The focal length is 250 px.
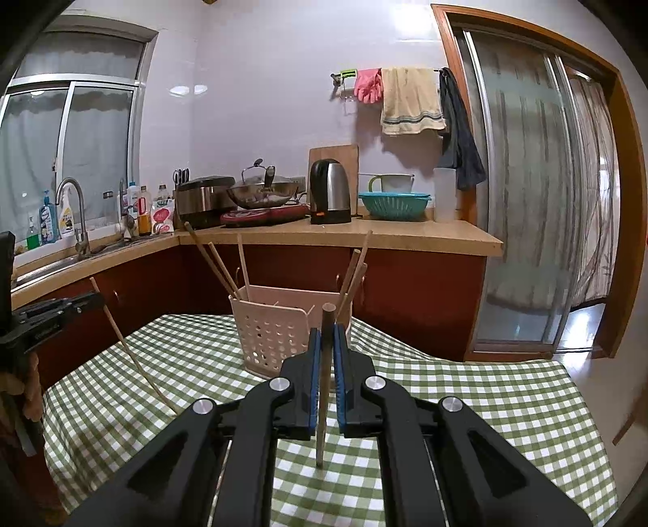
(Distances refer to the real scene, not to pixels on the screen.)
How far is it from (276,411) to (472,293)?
67.1 cm

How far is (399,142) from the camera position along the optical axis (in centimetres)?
103.0

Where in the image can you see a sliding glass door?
(527, 202)

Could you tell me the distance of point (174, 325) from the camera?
56.6cm

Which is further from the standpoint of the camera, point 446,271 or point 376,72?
point 376,72

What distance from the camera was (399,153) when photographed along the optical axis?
104.8 centimetres

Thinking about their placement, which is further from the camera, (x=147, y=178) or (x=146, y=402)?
(x=147, y=178)

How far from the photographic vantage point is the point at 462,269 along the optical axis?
58.5 centimetres

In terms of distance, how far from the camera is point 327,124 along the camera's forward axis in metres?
1.117

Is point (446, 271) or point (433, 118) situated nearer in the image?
point (446, 271)

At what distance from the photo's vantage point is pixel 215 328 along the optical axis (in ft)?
1.834

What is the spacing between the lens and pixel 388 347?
1.860 ft

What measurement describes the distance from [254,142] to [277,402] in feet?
4.976

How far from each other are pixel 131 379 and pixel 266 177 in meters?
0.710

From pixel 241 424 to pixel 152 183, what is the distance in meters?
1.707

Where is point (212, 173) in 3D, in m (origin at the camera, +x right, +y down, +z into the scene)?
(-0.758, -0.669, 1.441)

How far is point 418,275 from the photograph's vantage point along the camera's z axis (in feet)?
2.073

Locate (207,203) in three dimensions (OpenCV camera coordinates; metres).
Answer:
(-0.534, -0.318, 1.005)
